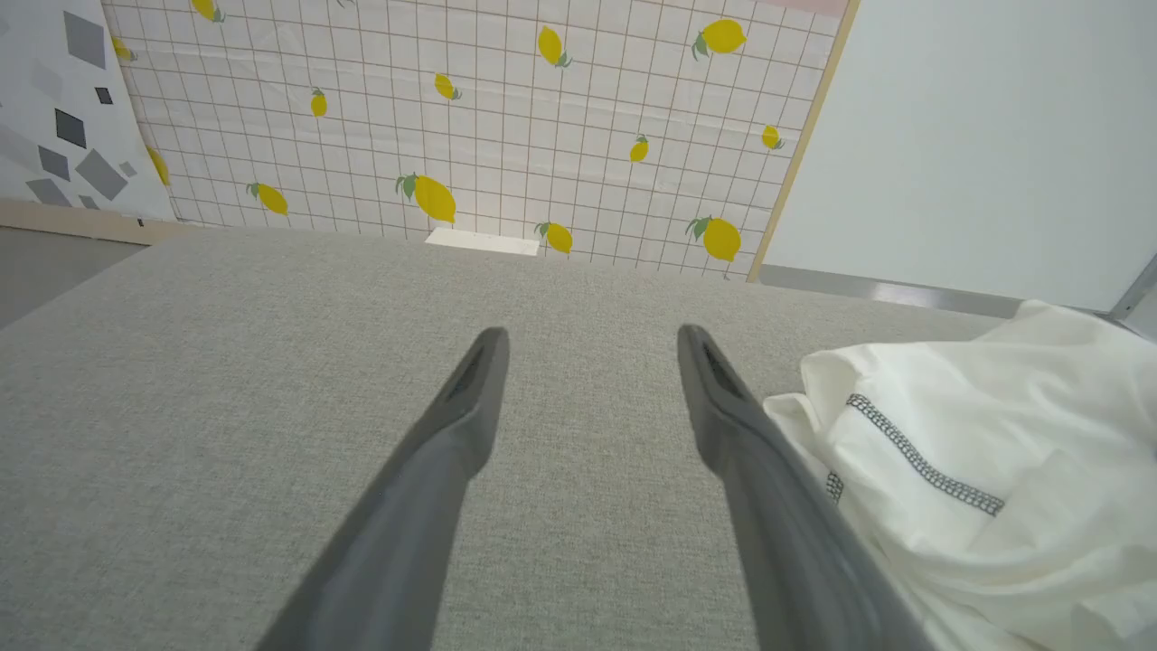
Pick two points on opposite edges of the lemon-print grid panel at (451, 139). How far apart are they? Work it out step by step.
Actual span ≈ 126.5 cm
Endpoints: (145, 139), (797, 139)
Span in pixels = 797 - 145 = 652 px
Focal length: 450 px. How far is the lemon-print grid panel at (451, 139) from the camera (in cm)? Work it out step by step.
Depth = focal length * actual span / span in pixels = 450 * 126.5 / 652 = 87.3 cm
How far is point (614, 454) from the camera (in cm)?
22.5
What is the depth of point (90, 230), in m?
0.96
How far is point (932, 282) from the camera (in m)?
1.16
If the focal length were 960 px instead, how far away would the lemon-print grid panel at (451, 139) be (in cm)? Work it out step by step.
Depth = focal length * actual span / span in pixels = 960 * 126.5 / 652 = 186.3 cm
